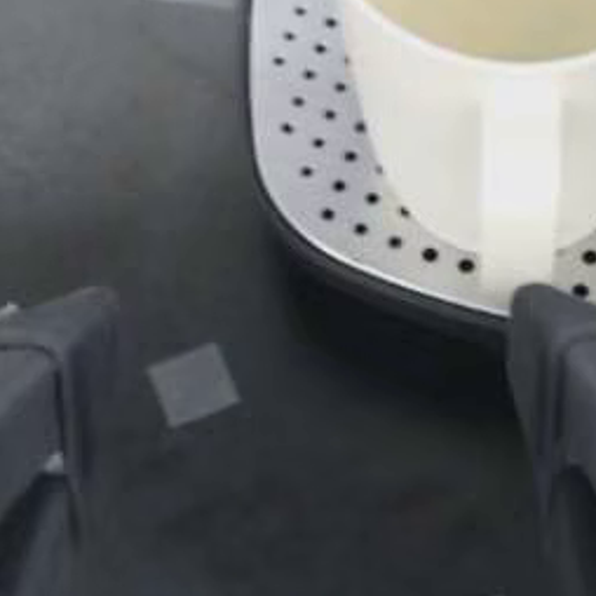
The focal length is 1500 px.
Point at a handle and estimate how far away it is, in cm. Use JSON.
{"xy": [519, 111], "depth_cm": 28.3}
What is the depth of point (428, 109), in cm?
30.0
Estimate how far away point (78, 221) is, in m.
0.406
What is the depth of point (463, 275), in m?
0.351
